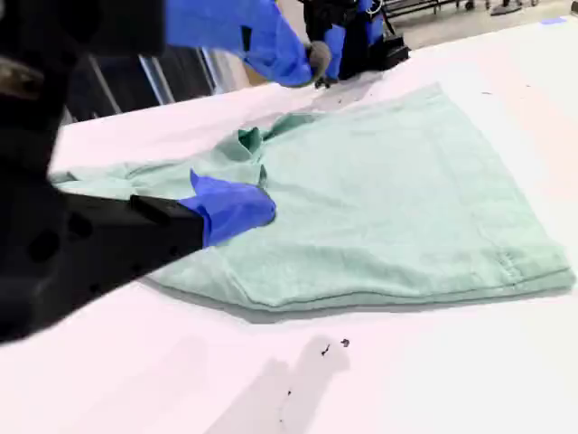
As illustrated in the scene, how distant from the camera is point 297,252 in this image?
0.28 m
